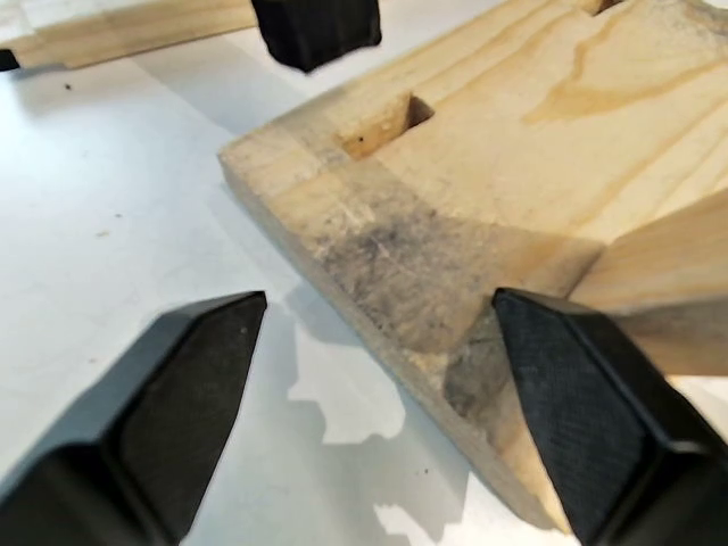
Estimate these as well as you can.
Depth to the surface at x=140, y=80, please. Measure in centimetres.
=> 18.1 cm.
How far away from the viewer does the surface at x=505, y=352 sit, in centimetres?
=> 9.7 cm.
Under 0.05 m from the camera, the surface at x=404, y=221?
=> No.
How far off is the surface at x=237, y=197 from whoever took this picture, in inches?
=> 5.7 in.
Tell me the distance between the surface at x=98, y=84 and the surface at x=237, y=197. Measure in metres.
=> 0.116 m.
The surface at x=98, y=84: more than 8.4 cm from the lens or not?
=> Yes.
